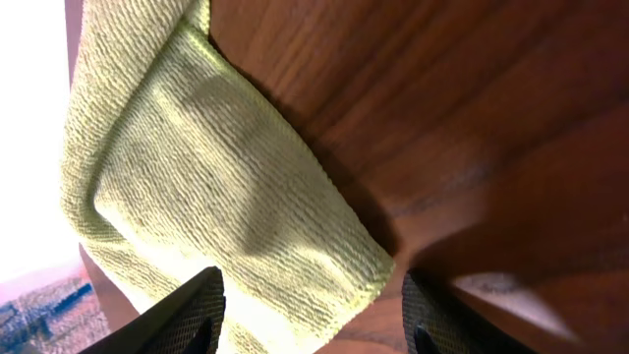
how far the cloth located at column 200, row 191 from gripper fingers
I'd put it at 5.8 cm.

